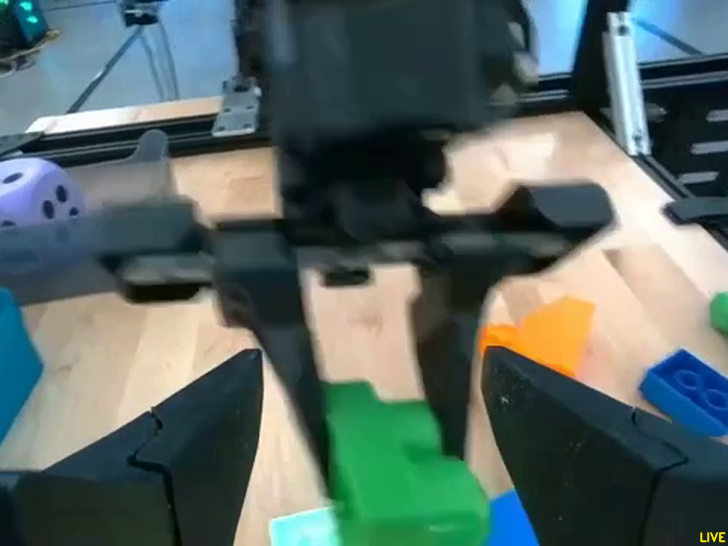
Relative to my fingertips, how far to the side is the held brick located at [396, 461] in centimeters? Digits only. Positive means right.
1
